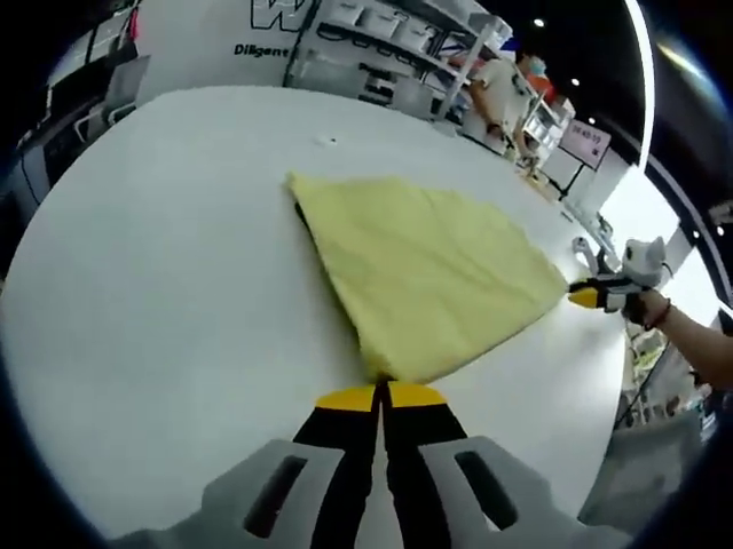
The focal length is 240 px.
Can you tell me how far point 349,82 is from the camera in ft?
4.422

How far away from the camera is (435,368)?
13.9cm

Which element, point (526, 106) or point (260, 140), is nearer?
point (260, 140)

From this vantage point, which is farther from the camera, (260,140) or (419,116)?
(419,116)

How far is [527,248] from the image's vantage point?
32.7cm

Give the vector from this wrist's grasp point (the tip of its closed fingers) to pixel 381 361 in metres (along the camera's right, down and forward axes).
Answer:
(0.008, -0.001, 0.007)

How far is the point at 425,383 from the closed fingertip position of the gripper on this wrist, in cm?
4.0

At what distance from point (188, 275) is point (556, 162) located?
2.486 metres

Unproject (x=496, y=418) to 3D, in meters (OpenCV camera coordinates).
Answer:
(0.087, 0.101, 0.132)

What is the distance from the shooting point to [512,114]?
1.089 m

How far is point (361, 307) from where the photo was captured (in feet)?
0.493

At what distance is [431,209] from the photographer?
0.903ft

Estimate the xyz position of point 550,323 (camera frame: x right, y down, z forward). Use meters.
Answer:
(0.218, 0.060, 0.235)

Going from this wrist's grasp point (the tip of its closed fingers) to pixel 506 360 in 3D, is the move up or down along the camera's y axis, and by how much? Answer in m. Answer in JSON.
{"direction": "down", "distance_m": 0.022}

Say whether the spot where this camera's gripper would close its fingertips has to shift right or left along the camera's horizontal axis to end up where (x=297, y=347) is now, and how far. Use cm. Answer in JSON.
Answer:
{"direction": "left", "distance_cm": 3.9}

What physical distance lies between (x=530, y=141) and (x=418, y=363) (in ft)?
15.174

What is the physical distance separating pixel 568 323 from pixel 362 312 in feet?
1.008

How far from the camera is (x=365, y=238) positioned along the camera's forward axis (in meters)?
0.193

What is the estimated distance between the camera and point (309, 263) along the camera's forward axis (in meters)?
0.168

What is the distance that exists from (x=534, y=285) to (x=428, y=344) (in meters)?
0.210

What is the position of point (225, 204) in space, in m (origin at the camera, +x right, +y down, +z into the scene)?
(-0.127, -0.061, 0.176)

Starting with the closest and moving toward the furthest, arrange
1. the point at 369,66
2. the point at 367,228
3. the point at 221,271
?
1. the point at 221,271
2. the point at 367,228
3. the point at 369,66

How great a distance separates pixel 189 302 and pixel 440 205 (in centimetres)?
28.8

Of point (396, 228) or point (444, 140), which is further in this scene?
point (444, 140)

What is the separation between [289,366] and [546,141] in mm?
4896

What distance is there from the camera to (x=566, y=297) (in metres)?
0.302

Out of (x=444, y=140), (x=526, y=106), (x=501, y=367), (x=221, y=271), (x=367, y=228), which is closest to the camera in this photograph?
(x=221, y=271)
